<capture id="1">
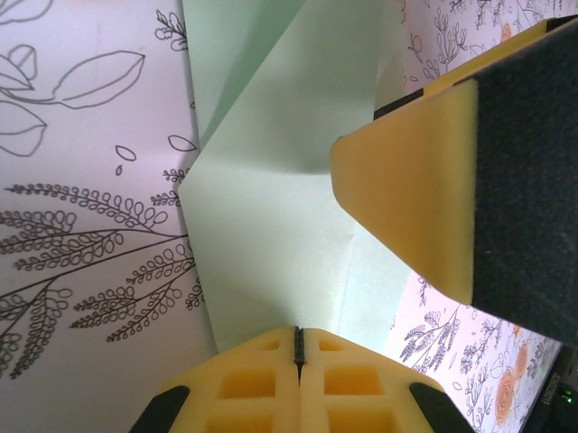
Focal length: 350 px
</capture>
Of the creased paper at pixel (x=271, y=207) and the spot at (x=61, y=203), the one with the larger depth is the creased paper at pixel (x=271, y=207).
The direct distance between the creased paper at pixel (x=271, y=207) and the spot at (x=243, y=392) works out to 44 mm.
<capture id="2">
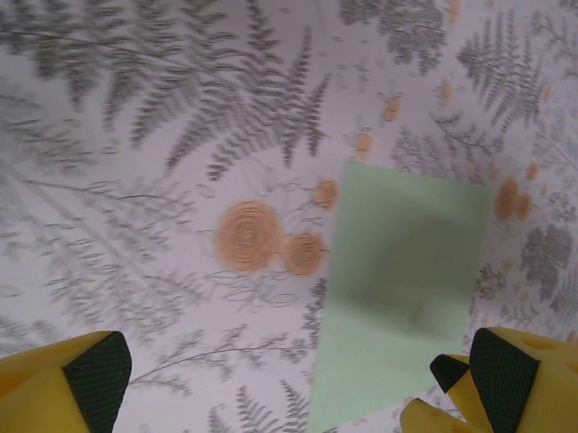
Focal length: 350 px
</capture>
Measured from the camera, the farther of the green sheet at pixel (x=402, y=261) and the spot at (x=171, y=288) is the green sheet at pixel (x=402, y=261).
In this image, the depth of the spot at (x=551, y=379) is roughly 65 mm.
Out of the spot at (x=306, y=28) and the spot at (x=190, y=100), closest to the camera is the spot at (x=190, y=100).
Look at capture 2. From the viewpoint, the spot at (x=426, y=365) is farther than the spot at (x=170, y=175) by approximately 157 mm.
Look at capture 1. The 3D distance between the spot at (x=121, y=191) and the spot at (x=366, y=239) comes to 77 mm.
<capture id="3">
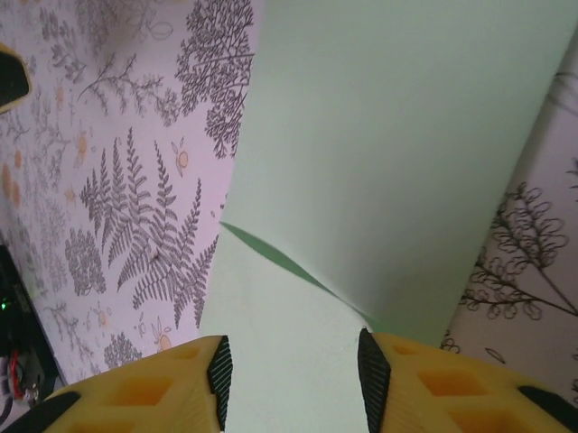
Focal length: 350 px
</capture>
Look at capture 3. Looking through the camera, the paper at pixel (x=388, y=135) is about 103 mm away.
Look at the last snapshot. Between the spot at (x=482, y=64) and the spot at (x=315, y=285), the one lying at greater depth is the spot at (x=315, y=285).
